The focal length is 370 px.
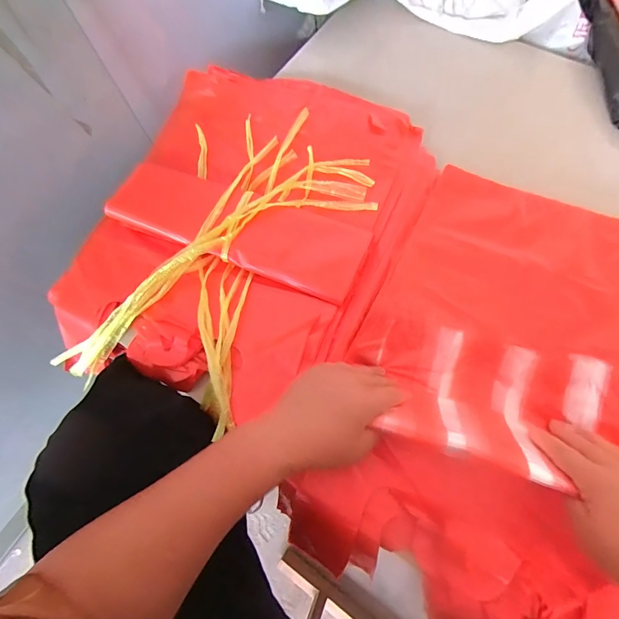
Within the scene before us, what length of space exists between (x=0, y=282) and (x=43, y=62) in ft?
1.25

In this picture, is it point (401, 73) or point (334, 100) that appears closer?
point (334, 100)

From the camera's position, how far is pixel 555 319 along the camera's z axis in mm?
423

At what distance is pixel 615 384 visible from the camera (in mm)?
396

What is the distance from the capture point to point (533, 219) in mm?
473

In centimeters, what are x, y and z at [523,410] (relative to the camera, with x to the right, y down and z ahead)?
(23.9, 11.3, 41.0)

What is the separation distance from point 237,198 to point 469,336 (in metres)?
0.36

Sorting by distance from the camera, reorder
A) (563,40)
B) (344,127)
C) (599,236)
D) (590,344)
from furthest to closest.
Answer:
(563,40), (344,127), (599,236), (590,344)

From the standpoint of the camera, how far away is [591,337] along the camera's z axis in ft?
1.34

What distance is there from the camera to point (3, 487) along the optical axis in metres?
0.82

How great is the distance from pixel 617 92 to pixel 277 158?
1.730 feet

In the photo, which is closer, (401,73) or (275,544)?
(401,73)

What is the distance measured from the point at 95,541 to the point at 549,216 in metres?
0.60

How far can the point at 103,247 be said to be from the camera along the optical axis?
48.4 cm

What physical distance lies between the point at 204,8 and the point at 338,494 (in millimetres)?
759

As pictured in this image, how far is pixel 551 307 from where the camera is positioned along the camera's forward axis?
1.413ft

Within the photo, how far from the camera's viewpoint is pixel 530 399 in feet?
1.34

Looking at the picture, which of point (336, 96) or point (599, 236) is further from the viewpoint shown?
point (336, 96)

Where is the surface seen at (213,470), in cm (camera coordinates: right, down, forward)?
(-8.3, 13.9, 31.7)

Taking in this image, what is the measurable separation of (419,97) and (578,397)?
0.53 meters

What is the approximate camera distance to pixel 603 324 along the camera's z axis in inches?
16.25

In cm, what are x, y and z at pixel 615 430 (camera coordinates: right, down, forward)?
(33.0, 13.0, 39.6)

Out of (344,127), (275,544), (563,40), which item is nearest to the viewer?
(344,127)
